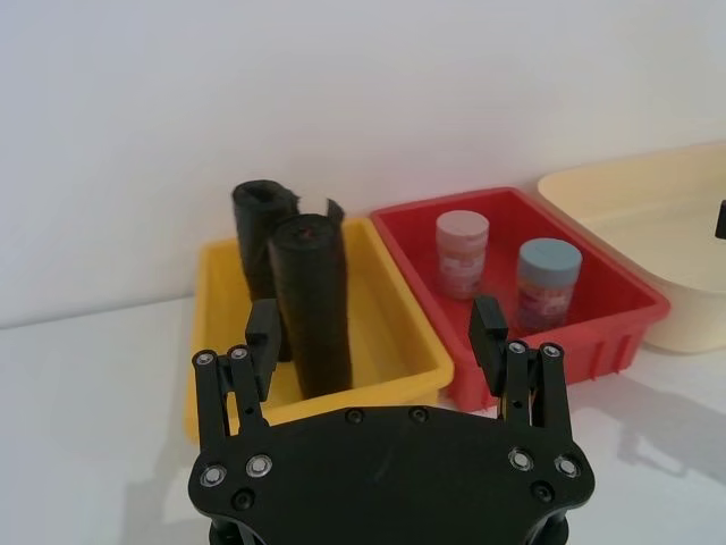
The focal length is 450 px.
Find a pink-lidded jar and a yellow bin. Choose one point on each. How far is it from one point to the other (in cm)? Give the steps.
Pink-lidded jar: at (462, 229), depth ≈ 43.6 cm
Yellow bin: at (402, 362), depth ≈ 38.1 cm
Difference across the image ≈ 13.4 cm
Depth difference = 43.6 - 38.1 = 5.5 cm
Total distance = √(difference across the image² + depth difference²) = √(13.4² + 5.5²) = 14.5 cm
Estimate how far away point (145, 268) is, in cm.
44.0
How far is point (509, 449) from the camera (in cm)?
10.5
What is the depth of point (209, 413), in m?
0.132
